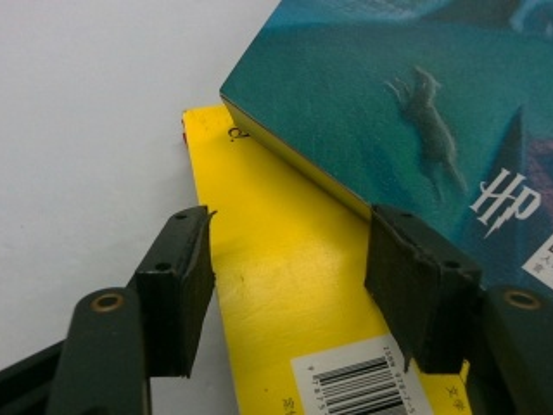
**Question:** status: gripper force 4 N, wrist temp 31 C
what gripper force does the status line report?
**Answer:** The reported gripper force is 4 N.

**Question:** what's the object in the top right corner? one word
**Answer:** Book

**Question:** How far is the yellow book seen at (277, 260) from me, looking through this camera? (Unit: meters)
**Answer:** 0.110 metres

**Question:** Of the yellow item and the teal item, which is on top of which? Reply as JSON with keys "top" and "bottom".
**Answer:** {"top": "teal item", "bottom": "yellow item"}

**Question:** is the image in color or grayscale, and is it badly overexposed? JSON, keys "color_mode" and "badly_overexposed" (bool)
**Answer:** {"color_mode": "color", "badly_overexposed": false}

